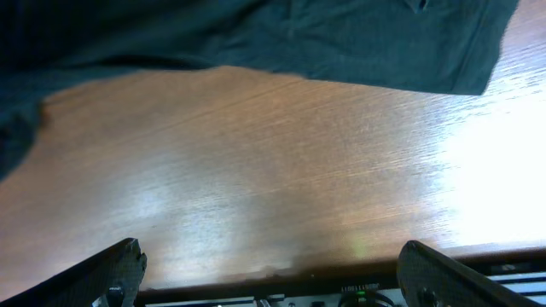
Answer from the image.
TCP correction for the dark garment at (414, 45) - right: 4.5 inches, then up: 2.3 inches
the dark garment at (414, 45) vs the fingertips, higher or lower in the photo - higher
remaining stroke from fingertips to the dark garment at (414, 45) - 6.5 inches
